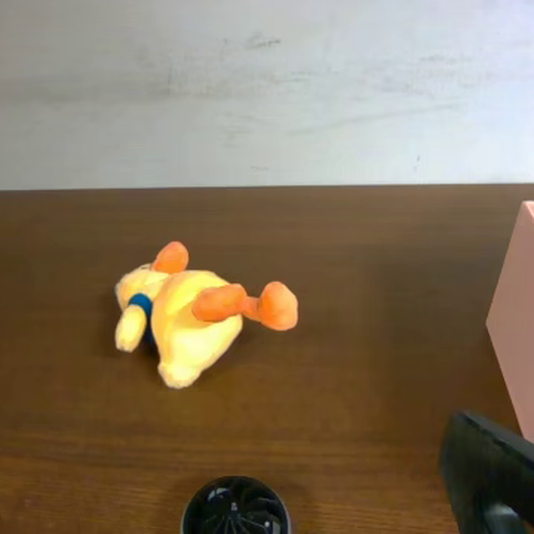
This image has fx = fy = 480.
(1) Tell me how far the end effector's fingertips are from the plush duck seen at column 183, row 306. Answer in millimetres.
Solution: About 225 mm
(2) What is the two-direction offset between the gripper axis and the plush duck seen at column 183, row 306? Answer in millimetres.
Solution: 22 mm left, 91 mm down
